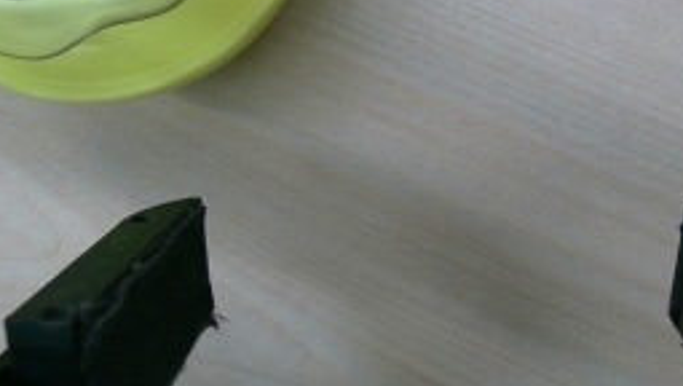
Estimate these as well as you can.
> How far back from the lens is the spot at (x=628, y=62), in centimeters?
~13.2 centimeters.
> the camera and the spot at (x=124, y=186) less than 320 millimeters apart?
Yes.
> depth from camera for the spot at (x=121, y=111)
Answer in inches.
~6.0 inches.
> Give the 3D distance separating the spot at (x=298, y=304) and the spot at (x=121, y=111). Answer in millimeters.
~66 millimeters.
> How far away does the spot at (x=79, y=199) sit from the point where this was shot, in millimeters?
~153 millimeters.
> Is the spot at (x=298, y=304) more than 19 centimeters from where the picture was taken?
No.
